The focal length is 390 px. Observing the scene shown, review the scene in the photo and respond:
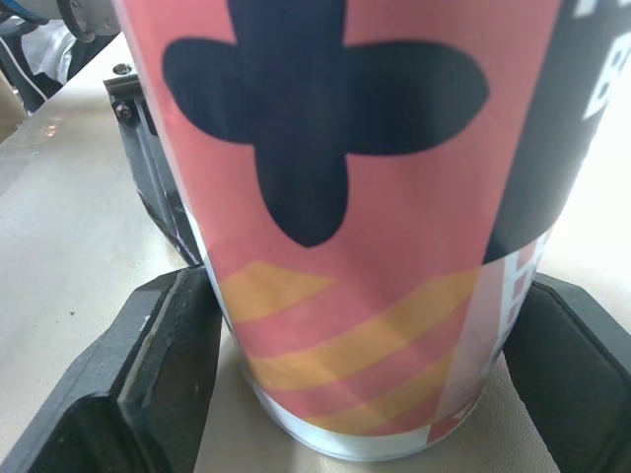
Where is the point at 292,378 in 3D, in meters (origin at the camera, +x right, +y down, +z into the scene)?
(-0.004, 0.023, 0.064)

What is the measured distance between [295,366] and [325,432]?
0.019 meters

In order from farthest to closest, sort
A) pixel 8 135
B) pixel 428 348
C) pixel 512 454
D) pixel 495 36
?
pixel 8 135 > pixel 512 454 > pixel 428 348 > pixel 495 36

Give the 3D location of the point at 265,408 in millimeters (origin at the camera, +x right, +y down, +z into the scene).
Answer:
(-11, 37, 84)

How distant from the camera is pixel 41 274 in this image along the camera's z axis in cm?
12.0

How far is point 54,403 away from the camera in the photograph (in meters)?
0.052

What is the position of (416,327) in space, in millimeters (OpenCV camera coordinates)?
(14, 12, 54)

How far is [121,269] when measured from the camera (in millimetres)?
120

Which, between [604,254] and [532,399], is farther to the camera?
[604,254]

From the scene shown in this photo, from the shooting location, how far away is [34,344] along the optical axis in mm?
101

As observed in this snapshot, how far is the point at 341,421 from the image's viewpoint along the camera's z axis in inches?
2.65

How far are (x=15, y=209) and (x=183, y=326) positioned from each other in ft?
0.416

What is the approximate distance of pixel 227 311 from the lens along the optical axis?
0.065 metres

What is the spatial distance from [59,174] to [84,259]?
6.5 centimetres

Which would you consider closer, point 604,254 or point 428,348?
point 428,348

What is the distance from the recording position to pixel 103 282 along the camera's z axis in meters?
0.116

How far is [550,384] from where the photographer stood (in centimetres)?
6.8

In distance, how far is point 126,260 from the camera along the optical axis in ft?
0.404

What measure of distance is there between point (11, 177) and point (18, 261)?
0.063 meters

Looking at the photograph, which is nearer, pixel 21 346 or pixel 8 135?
pixel 21 346

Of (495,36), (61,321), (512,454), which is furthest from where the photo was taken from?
(61,321)

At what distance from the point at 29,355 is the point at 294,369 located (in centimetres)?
8.0
